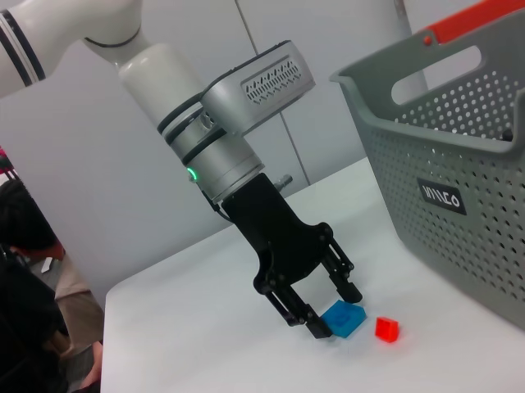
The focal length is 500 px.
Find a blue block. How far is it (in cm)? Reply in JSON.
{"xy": [343, 317], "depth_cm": 45.3}
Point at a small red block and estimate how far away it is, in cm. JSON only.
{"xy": [387, 327], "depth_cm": 41.5}
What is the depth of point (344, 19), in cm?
80.6
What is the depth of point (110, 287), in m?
0.790
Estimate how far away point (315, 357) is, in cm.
43.8
